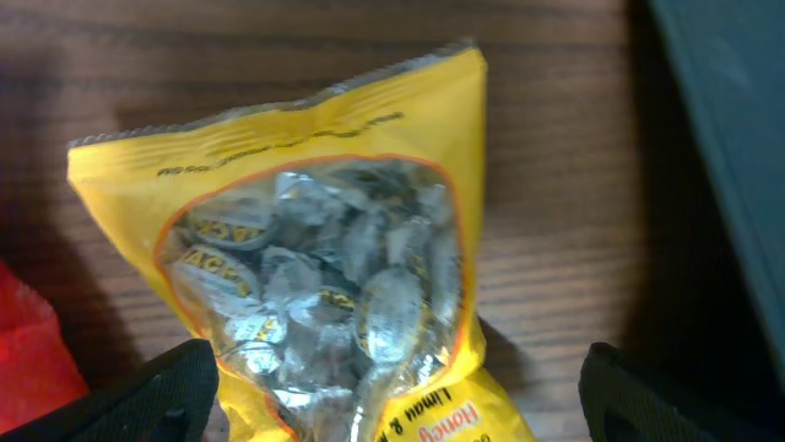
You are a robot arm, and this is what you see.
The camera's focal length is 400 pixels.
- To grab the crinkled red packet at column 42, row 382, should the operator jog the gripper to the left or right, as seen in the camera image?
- left
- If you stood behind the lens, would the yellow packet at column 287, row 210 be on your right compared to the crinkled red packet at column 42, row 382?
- yes
